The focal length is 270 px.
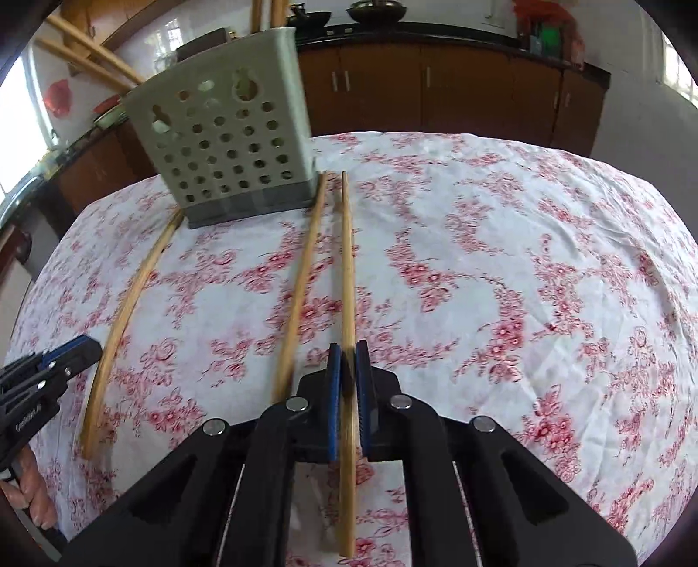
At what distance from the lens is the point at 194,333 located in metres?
0.150

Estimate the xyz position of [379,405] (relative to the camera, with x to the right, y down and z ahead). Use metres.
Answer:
(0.010, 0.040, 0.081)

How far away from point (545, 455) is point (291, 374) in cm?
13.9

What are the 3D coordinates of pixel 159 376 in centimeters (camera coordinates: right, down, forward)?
(-12.0, 5.9, 13.3)

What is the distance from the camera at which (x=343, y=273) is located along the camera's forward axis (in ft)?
0.536

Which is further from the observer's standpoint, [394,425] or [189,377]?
[189,377]

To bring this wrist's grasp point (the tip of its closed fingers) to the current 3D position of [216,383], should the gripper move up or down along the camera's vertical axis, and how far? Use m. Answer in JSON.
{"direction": "down", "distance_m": 0.019}

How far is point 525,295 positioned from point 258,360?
162 millimetres

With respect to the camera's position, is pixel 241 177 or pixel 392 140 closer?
pixel 241 177

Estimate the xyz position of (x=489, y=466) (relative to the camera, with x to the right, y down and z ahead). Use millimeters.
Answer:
(35, 46, 49)

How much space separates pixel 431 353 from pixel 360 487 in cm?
7.4

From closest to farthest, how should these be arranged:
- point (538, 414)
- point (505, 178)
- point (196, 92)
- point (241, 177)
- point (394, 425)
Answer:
point (394, 425) < point (538, 414) < point (196, 92) < point (241, 177) < point (505, 178)

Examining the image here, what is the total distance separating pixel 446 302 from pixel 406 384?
0.175ft

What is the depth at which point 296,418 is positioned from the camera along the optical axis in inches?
2.86

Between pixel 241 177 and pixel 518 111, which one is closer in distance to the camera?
pixel 241 177

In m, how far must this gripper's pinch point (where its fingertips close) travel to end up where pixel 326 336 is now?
0.020

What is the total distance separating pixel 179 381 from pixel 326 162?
240 millimetres

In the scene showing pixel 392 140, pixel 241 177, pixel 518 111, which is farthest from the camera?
pixel 518 111

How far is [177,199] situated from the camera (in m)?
0.197

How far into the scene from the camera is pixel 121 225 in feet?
0.857

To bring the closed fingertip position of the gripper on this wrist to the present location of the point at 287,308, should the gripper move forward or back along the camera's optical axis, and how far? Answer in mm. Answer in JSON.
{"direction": "forward", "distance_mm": 26}

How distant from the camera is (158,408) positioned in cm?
11.9

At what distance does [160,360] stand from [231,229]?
4.79 inches

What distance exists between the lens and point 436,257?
0.552ft

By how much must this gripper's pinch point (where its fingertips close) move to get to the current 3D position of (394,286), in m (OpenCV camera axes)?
(0.026, -0.035, 0.028)

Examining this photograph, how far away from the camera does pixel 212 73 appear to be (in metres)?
0.116

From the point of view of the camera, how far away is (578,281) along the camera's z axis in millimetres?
141
